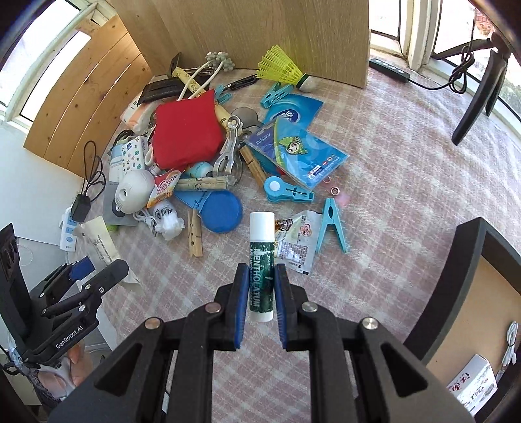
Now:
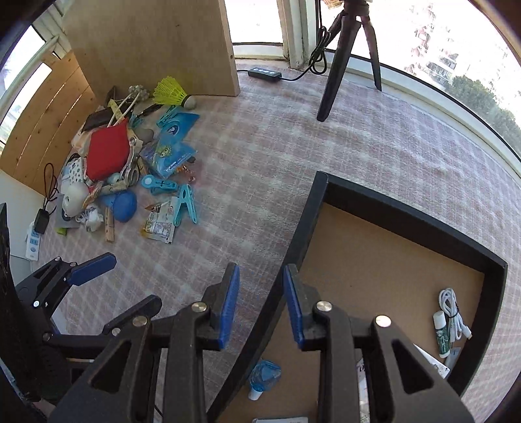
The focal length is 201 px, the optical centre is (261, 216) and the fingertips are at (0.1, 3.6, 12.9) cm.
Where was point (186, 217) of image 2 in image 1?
[330, 241]
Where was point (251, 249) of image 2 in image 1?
[403, 285]
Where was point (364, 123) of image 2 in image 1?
[485, 155]
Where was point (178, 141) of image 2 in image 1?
[307, 134]
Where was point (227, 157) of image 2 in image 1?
[376, 169]
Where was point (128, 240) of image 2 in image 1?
[230, 260]
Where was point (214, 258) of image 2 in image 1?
[364, 295]
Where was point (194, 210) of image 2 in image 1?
[344, 235]
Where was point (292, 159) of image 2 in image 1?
[440, 186]
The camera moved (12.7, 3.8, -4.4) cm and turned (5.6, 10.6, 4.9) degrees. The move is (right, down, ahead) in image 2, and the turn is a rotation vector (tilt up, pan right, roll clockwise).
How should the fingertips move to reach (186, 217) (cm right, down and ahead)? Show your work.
In image 1: (330, 241)
Lens distortion: small
Corrected for the turn = (330, 241) rotated by (-5.6, -10.6, -4.9) degrees = (294, 255)
Shift in x = 294 − 186 = 108 px
Pixels from centre = 294 − 261 = 33 px
Depth = (focal length × move right − pixels from centre × move ahead) / shift = (201 × 12.7 − 33 × (-4.4)) / 108 = (2552.7 − (-145.2)) / 108 = 2697.9 / 108 = 25.0 cm
Right of the camera ≈ -9.8 cm
Down from the camera ≈ 0.1 cm
Offset = (right, down, depth) − fingertips = (-9.8, 0.1, 25.0) − (0.1, 3.6, 12.9) = (-9.9, -3.5, 12.1) cm
Would the fingertips close on that exact spot? no
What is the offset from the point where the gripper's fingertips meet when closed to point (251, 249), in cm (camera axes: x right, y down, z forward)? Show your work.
In image 1: (403, 285)
Lens distortion: too large to triangulate
Depth by eye ≈ 21.5 cm
Right of the camera = (x − centre x) × depth / focal length = (251 − 261) × 21.5 / 201 = -1.1 cm
Down from the camera = (y − centre y) × depth / focal length = (249 − 216) × 21.5 / 201 = 3.5 cm
Offset = (right, down, depth) − fingertips = (-1.1, 3.5, 21.5) − (0.1, 3.6, 12.9) = (-1.2, -0.1, 8.6) cm
Would the fingertips close on that exact spot? no
